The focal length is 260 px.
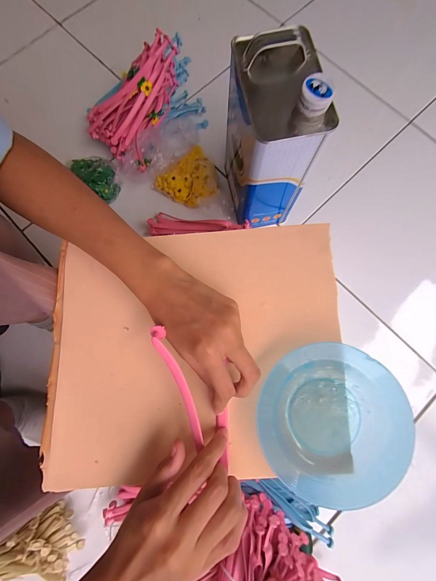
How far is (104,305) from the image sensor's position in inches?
10.57

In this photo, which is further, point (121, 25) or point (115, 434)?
point (121, 25)

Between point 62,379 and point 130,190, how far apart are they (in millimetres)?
436

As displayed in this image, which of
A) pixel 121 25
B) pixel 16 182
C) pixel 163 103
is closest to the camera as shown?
pixel 16 182

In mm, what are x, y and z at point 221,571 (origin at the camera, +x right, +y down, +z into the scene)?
(5, 406, 373)

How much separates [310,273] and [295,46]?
0.30 metres

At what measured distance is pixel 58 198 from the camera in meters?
0.24

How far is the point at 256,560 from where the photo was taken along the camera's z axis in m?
0.35

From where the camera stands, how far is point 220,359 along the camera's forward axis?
206 millimetres

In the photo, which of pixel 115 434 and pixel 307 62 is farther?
pixel 307 62

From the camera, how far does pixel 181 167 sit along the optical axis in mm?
528

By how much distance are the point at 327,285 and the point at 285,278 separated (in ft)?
0.14

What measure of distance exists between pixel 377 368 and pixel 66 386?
0.29 metres

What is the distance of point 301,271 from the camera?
27.8cm

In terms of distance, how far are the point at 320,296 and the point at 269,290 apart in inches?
2.07

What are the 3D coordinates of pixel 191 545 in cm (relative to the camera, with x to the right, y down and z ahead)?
(-1.8, 17.4, 17.6)

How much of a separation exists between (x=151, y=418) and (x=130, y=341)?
0.08 meters

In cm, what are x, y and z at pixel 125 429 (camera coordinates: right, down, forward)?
(-8.7, 13.1, 24.4)

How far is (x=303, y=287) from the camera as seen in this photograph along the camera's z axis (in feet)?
0.90

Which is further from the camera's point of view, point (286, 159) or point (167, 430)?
point (286, 159)

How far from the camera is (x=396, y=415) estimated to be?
0.23 meters

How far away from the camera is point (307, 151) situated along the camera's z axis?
0.35 m

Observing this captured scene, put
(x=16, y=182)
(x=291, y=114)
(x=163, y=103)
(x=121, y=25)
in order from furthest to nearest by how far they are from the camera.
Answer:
(x=121, y=25) > (x=163, y=103) > (x=291, y=114) > (x=16, y=182)
